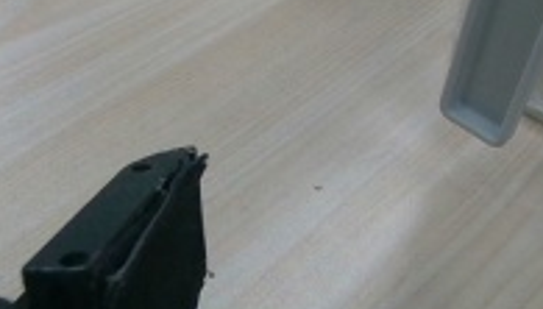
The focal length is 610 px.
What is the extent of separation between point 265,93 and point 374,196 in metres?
0.052

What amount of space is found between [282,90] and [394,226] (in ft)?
0.201

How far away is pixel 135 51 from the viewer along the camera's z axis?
8.42 inches

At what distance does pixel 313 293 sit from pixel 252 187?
3.7 cm

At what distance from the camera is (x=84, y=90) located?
20.4cm

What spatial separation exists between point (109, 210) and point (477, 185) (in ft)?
0.414

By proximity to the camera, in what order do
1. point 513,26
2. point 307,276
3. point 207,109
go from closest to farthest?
point 513,26 → point 307,276 → point 207,109

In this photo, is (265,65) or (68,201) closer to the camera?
(68,201)

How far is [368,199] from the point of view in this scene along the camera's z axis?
0.175m

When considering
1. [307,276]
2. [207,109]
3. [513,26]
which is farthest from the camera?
[207,109]

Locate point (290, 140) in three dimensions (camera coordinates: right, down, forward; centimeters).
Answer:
(0.7, -0.4, 18.9)

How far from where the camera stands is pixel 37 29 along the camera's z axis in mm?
221

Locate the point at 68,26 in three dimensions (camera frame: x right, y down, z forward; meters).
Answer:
(-0.069, -0.045, 0.222)

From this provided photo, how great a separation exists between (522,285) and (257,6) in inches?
5.34

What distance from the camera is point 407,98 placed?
198 millimetres

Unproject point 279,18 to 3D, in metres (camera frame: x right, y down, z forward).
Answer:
(0.004, -0.050, 0.223)

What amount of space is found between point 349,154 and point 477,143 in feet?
0.136

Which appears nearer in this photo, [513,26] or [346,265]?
[513,26]

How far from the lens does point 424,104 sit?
0.196 meters

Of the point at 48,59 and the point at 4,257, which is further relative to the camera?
the point at 48,59

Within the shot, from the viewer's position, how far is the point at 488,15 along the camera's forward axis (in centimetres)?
14.0

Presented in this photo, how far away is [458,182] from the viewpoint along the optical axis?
176mm

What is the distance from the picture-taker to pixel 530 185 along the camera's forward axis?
17.5 cm
